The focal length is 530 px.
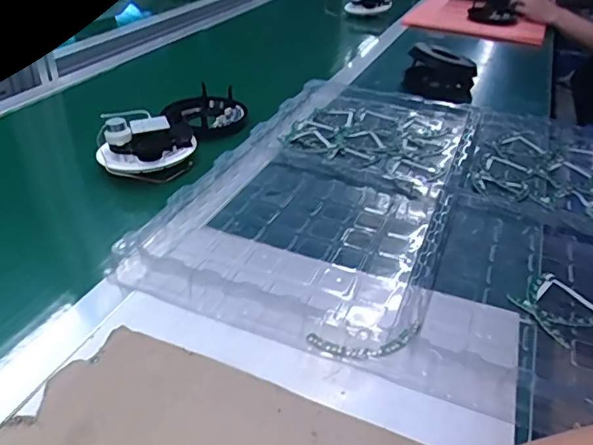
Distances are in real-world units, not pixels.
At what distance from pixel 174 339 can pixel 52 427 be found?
0.110 m

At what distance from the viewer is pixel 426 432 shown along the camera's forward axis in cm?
38.3

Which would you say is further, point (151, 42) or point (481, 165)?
point (151, 42)

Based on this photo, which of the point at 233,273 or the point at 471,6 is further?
the point at 471,6

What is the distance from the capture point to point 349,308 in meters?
0.475

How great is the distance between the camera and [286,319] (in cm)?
45.3

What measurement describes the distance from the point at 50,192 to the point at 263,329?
0.798m

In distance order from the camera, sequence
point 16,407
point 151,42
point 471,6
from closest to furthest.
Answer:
1. point 16,407
2. point 151,42
3. point 471,6

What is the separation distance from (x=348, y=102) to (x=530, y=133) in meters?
0.281

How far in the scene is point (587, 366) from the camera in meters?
0.432

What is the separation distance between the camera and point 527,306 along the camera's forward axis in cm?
48.6

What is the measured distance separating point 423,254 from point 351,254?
7.3cm

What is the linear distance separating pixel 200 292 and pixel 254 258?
0.078 m

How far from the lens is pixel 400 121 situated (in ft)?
2.618

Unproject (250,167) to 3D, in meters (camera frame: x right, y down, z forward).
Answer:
(-0.059, -0.070, 0.673)

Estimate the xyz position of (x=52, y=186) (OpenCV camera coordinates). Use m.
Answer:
(-0.495, -0.074, 1.070)

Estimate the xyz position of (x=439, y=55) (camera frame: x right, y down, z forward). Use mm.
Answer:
(236, -277, 872)

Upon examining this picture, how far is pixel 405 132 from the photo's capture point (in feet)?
2.532

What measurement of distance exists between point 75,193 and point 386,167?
2.277 ft

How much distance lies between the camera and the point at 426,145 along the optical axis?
0.744 metres

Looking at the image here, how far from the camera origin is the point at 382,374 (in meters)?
0.422

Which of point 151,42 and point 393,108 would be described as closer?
point 393,108

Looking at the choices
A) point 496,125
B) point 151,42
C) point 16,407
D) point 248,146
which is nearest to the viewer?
point 16,407
